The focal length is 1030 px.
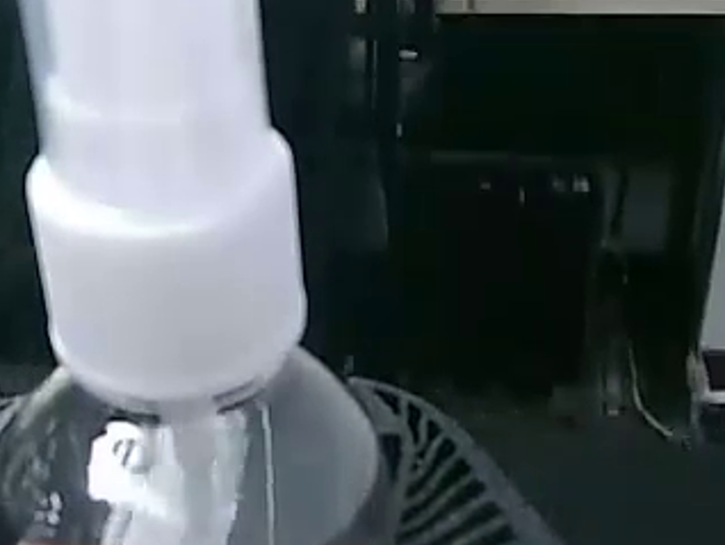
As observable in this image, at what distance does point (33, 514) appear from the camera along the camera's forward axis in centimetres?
10.4

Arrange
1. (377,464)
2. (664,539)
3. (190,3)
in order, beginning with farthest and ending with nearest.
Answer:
(664,539), (377,464), (190,3)

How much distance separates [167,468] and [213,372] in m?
0.011

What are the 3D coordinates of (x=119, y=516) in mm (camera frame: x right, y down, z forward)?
(-24, 24, 101)

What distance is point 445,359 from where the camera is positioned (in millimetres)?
1836

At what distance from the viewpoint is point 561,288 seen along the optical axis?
1.753 meters

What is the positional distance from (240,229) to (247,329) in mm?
11

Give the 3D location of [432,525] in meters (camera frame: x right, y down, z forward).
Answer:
(0.007, 0.025, 0.103)

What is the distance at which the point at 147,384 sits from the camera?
97 millimetres

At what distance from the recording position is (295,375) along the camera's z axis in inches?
4.31

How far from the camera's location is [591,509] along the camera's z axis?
15.50 inches

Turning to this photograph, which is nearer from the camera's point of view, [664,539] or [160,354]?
[160,354]

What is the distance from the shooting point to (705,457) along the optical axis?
1.375ft

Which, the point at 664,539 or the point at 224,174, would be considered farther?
the point at 664,539

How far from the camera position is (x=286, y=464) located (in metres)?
0.104

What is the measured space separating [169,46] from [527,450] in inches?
14.23

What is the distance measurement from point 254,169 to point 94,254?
0.016 meters

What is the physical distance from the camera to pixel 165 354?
95 millimetres

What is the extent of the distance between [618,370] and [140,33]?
1.648 m

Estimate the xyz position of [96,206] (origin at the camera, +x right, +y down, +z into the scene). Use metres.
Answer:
(-0.024, -0.006, 0.090)

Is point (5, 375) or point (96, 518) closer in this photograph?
point (96, 518)

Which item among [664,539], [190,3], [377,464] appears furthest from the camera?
[664,539]
